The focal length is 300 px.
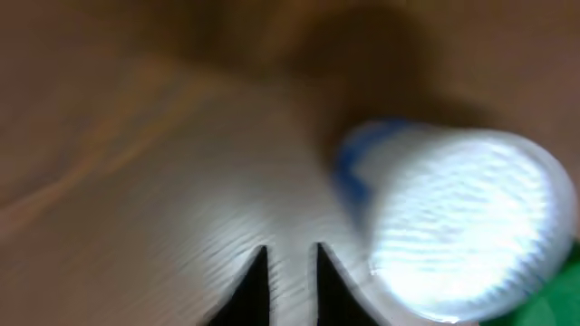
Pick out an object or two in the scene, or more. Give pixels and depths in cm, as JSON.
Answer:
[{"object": "bottle", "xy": [462, 225], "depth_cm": 11.4}]

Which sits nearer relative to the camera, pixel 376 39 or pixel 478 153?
pixel 478 153

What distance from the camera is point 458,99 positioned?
18.4 cm

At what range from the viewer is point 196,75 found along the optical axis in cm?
16.4

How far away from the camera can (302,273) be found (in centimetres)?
20.3

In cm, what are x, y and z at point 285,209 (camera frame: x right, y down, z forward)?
(-0.1, 3.1, 19.0)

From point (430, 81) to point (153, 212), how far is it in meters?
0.19

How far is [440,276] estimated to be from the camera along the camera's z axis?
11.7cm

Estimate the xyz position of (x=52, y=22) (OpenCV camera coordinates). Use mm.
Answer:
(-121, -72, 150)

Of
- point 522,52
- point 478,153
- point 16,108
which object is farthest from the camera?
point 522,52

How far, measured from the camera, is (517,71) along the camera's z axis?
0.18 meters

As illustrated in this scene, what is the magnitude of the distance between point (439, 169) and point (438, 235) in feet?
0.09

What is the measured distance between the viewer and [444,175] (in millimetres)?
108

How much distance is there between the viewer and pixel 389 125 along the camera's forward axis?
6.64 inches

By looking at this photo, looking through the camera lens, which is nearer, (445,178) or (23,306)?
(445,178)

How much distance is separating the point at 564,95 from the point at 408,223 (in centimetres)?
17.1

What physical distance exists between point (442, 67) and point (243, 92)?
4.79 inches

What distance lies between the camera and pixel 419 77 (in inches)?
7.01
